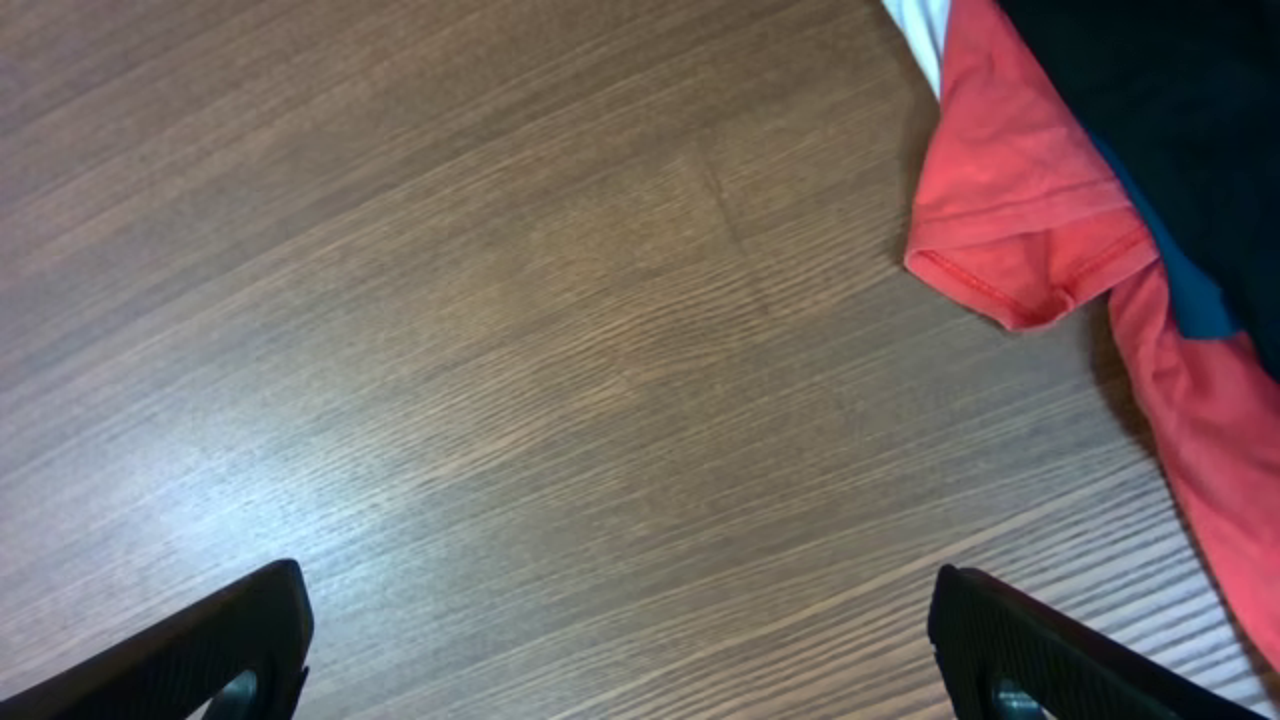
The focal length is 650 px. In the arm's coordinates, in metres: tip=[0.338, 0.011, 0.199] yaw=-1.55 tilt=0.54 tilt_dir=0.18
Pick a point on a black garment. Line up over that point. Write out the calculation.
Black garment: pixel (1163, 67)
Spot straight below the gripper: (679, 481)
Offset right in the picture ≈ 0.208 m
Offset up in the picture ≈ 0.179 m
Picture right, in the arm's axes = (cos(yaw), sin(yaw)) = (cos(-1.55), sin(-1.55)) = (0.021, -1.000)
Picture up, in the arm's axes = (-sin(yaw), cos(yaw)) = (1.000, 0.021)
Move = offset right · picture right + offset up · picture up = 0.208 · (0.021, -1.000) + 0.179 · (1.000, 0.021) = (0.183, -0.204) m
Target = tip + move = (0.338, 0.011) + (0.183, -0.204) = (0.521, -0.193) m
Length of the move = √(0.183² + (-0.204)²) = 0.274 m
Already lined up (within 0.02 m)? 0.274 ≥ 0.02, so no
